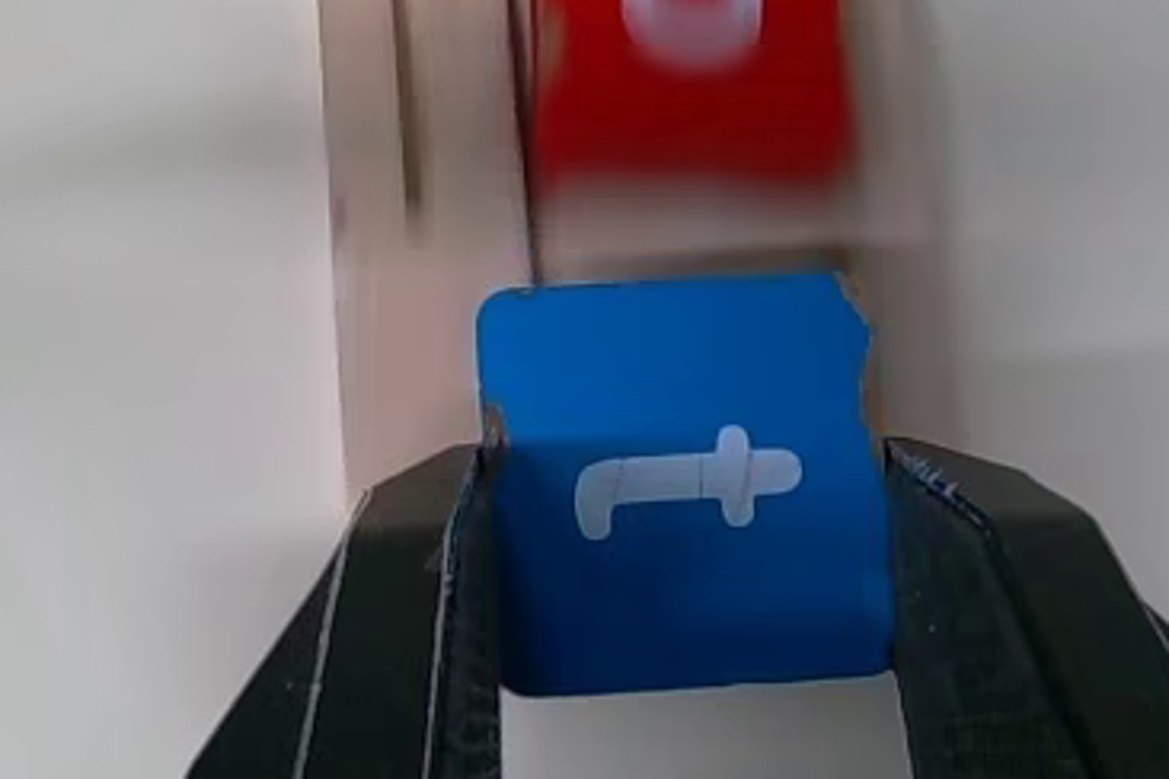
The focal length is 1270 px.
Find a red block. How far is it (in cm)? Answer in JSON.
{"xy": [691, 4], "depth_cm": 13.3}
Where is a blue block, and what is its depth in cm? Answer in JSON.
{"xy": [691, 490], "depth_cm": 9.7}
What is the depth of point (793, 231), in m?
0.137
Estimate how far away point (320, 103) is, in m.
0.156
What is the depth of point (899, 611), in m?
0.093
